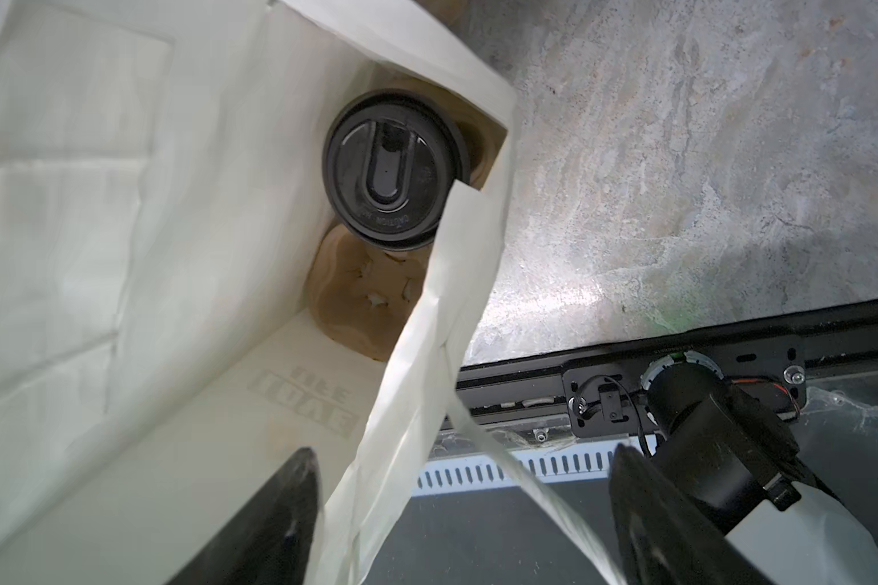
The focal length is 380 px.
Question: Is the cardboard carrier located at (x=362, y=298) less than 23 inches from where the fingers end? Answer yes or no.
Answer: Yes

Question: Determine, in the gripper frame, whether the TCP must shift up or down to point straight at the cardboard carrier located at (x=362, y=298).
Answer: Down

